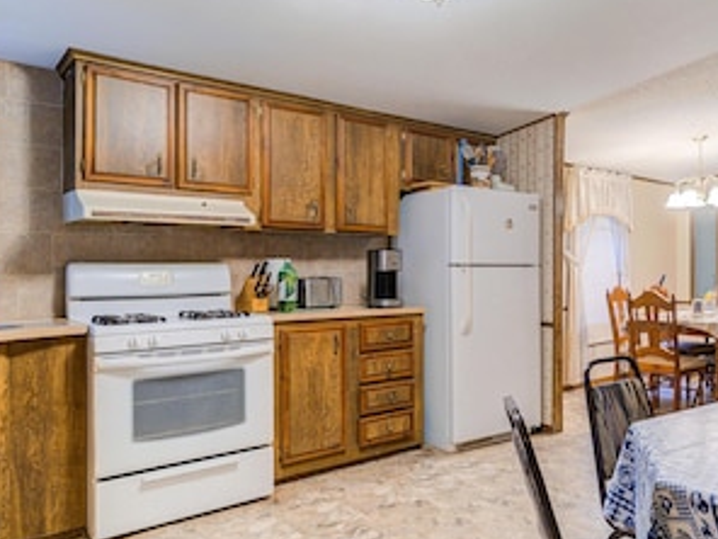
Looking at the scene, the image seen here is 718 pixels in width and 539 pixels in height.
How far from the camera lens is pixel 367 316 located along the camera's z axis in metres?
3.87

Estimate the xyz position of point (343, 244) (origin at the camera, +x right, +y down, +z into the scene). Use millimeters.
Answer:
(-56, -184, 4397)

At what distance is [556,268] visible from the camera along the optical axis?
417 centimetres

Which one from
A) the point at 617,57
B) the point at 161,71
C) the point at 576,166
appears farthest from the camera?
the point at 576,166

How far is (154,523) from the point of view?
313cm

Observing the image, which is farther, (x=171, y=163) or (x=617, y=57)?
(x=171, y=163)

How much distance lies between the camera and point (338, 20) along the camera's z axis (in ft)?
8.98

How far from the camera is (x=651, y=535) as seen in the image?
1.07 meters

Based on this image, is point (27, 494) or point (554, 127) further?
point (554, 127)

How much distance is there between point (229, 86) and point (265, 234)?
94 centimetres

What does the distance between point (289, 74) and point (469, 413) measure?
236 cm

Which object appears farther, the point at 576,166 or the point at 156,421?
the point at 576,166

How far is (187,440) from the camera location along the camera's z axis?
3.20m

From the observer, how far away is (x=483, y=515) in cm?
285

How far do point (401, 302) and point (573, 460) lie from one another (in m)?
1.59

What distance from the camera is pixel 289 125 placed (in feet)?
12.8

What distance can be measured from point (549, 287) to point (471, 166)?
3.60ft

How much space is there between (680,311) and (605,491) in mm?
4140

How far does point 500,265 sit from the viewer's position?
4.01 metres

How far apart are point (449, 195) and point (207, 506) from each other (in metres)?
2.21

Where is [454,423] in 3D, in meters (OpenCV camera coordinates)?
(0.66, 1.01, 3.86)

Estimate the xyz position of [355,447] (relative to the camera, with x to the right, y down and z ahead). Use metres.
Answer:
(0.03, 1.11, 3.83)

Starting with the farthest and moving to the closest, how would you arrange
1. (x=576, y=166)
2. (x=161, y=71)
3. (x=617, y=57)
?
(x=576, y=166)
(x=161, y=71)
(x=617, y=57)
